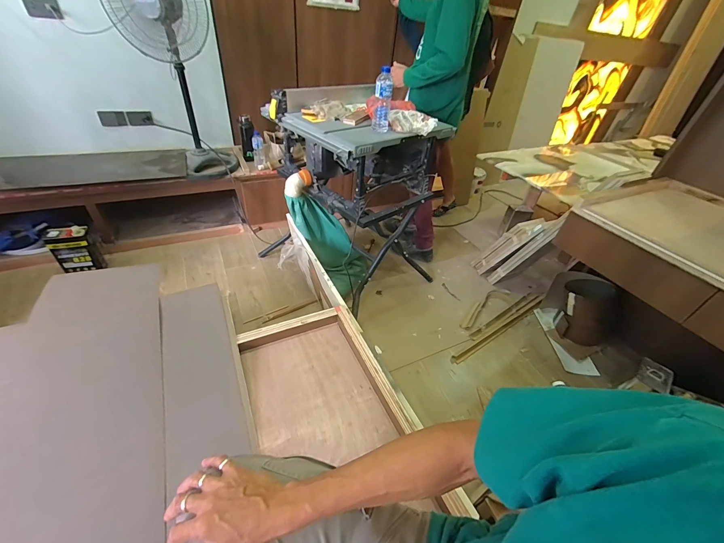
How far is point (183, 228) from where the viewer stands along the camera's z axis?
2.06 m

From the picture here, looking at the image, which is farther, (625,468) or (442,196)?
(442,196)

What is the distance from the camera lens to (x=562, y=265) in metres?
2.06

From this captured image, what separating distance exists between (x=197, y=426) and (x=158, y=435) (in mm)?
95

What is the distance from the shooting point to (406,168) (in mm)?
1408

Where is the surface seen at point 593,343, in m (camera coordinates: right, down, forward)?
(1.171, 0.365, 1.549)

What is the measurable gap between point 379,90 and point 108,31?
1.47 metres

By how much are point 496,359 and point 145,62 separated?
2334 mm

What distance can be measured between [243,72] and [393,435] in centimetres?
220.3

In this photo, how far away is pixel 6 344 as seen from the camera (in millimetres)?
870

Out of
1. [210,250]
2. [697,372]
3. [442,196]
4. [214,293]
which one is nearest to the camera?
[214,293]

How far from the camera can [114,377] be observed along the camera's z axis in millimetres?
791

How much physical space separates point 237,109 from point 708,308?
2.51m

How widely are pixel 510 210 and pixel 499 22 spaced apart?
1.21 metres

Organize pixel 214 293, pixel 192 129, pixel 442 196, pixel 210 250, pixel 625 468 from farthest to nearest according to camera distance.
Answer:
pixel 442 196 > pixel 210 250 > pixel 192 129 > pixel 214 293 > pixel 625 468

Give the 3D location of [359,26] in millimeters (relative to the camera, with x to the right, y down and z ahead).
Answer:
(-14, -1581, 1980)

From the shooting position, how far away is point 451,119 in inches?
61.79

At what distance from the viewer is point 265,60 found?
1.94 metres

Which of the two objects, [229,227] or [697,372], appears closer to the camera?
[697,372]

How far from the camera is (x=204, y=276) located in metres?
1.81

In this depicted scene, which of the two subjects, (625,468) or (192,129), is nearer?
(625,468)

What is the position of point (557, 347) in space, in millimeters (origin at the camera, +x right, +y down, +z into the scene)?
(1014, 392, 1584)

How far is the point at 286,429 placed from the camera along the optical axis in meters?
0.81
